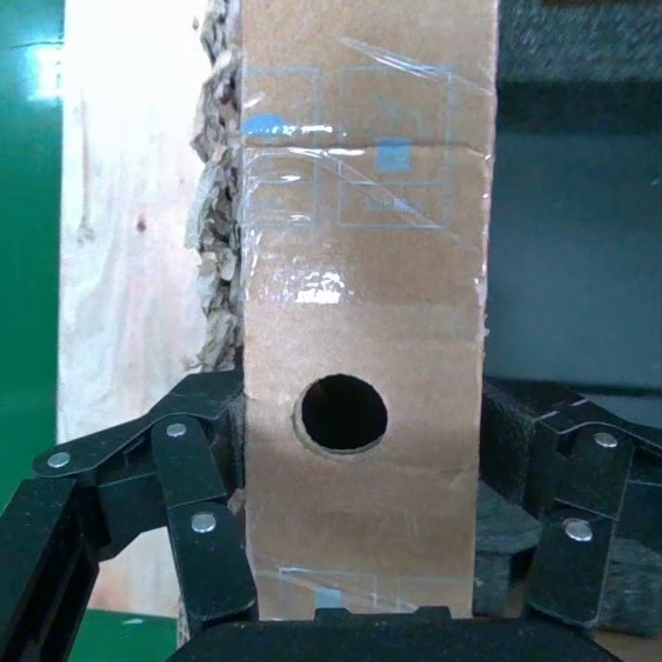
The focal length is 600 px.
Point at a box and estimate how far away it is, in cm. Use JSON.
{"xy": [326, 262], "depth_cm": 13.3}
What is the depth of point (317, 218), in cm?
13.2
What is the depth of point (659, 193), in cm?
39.8
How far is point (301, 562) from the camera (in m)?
0.139
